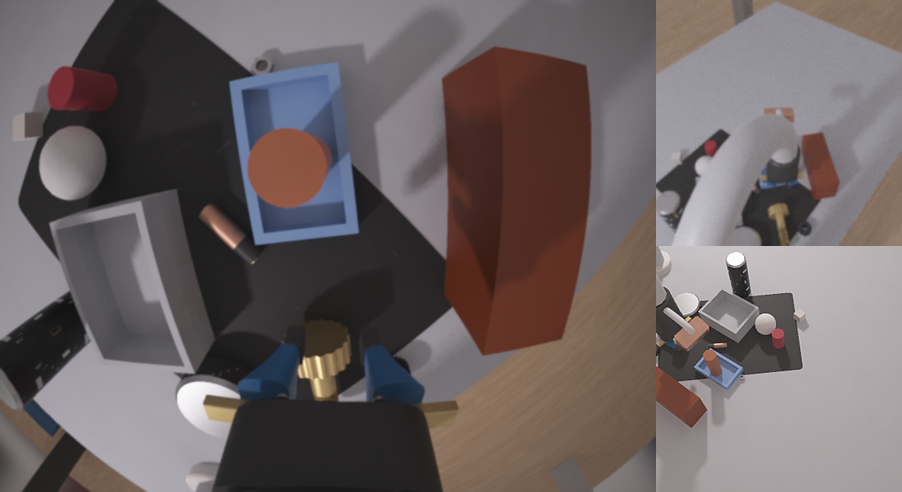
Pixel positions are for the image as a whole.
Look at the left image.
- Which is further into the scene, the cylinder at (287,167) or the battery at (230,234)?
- The battery is more distant.
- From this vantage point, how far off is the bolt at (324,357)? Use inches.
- Approximately 7.6 in.
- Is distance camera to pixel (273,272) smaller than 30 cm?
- yes
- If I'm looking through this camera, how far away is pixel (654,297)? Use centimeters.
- It's about 107.9 cm away.
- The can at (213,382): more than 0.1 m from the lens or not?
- yes
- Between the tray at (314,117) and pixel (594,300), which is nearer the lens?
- The tray at (314,117) is nearer the lens.
